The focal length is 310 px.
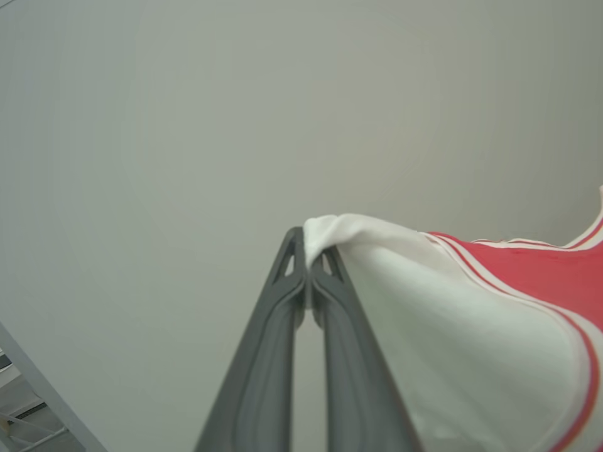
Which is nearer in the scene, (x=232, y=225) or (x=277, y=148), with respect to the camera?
(x=277, y=148)

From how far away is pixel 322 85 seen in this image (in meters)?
0.361

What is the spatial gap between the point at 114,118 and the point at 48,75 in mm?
89

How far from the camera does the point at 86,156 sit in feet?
1.127

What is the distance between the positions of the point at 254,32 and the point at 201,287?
0.331m

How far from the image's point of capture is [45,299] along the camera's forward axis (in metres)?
0.398

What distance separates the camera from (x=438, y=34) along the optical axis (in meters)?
0.368

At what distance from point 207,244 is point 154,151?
0.427 feet

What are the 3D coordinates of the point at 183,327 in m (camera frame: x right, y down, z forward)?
(-0.169, 0.145, 0.438)

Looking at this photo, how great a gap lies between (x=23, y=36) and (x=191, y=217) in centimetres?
28.1

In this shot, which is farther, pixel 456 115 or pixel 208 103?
pixel 456 115

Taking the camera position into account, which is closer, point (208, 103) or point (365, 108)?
point (208, 103)

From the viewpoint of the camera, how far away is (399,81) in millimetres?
373

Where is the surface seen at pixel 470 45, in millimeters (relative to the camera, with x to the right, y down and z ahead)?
(214, -229, 376)

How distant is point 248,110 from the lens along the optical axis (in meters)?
0.349

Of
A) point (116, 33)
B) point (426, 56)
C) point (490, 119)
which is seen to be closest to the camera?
point (116, 33)

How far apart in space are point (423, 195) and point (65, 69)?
0.465m

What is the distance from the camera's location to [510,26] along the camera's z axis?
1.255 feet

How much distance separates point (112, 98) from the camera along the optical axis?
33.7cm

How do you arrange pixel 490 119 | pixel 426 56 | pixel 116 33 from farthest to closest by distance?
1. pixel 490 119
2. pixel 426 56
3. pixel 116 33

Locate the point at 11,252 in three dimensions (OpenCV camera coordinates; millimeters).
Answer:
(-375, 35, 378)

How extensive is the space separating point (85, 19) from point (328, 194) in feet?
1.138

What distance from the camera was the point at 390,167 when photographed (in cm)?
39.7
